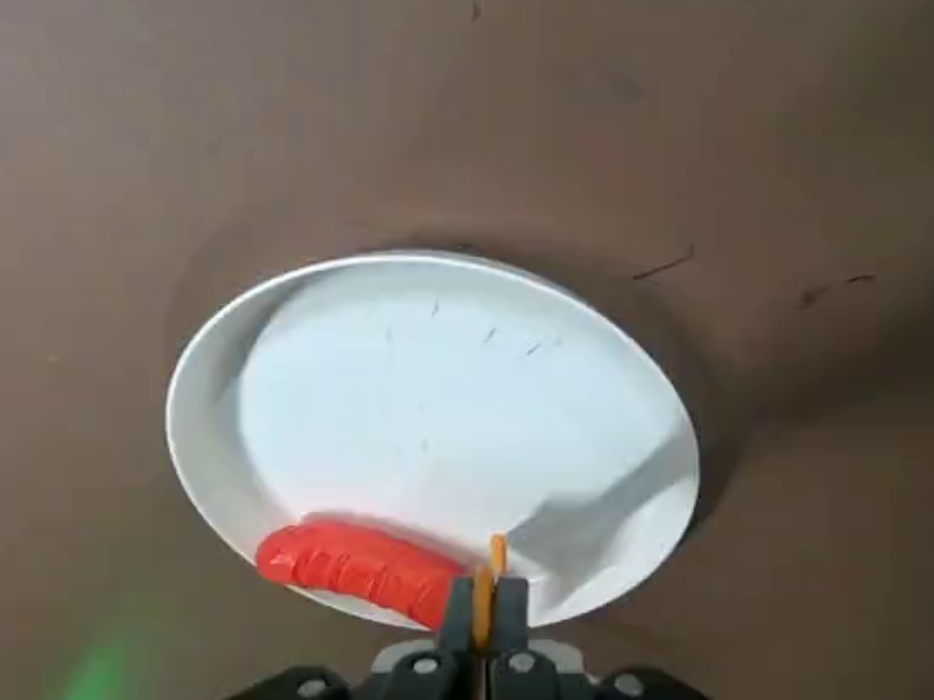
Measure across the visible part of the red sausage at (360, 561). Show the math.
Physical span ≈ 2.6 cm
Endpoints: (351, 593), (370, 527)
Span in the image = sqrt((370 - 351)^2 + (593 - 527)^2) = 69 px
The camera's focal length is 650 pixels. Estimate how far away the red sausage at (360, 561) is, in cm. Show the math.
Distance from the camera = focal length * physical span / span in the image = 650 * 2.6 / 69 = 24.5 cm
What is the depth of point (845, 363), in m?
0.213
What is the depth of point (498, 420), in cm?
23.1
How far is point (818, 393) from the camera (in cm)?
22.1
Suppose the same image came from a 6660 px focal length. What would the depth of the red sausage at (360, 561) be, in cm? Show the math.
Distance from the camera = focal length * physical span / span in the image = 6660 * 2.6 / 69 = 251.0 cm
